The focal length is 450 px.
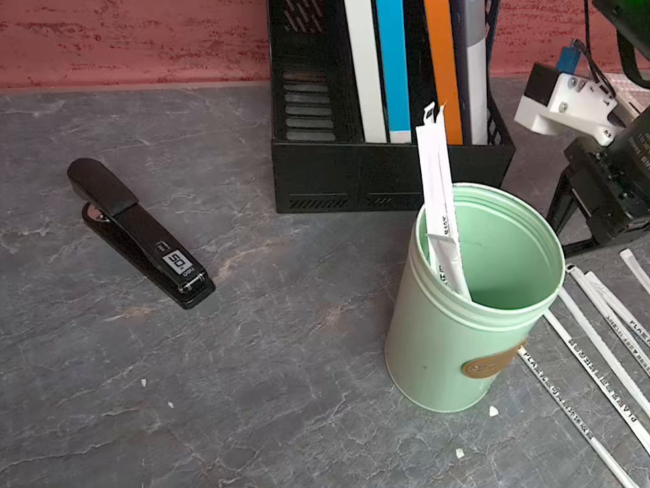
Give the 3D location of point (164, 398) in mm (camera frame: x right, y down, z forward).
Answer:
(-120, 114, 384)

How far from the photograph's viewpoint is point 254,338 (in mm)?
416

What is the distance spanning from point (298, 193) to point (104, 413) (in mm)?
241

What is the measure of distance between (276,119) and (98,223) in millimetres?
190

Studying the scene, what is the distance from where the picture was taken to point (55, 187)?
514mm

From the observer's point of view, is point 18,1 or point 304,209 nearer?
point 304,209

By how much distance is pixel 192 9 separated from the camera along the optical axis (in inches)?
23.42

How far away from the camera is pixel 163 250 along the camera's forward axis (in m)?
0.42

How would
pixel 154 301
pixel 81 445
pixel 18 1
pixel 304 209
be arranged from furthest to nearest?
1. pixel 18 1
2. pixel 304 209
3. pixel 154 301
4. pixel 81 445

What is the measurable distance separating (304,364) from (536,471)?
8.51 inches

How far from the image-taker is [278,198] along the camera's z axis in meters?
0.48

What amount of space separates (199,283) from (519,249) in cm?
27.5

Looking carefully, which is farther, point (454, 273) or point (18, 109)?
point (18, 109)

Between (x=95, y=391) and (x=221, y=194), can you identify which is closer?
(x=95, y=391)

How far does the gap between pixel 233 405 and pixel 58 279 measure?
192 millimetres

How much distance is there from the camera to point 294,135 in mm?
576

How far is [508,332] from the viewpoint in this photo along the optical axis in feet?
0.87

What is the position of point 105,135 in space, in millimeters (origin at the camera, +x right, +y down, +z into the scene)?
(-230, -110, 564)

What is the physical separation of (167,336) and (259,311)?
75 millimetres

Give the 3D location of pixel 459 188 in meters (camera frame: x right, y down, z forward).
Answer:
(0.098, -0.037, 0.312)

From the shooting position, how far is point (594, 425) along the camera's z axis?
1.185 ft

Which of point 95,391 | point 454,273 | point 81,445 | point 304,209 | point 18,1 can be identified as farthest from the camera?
point 18,1

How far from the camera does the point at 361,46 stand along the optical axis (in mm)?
378
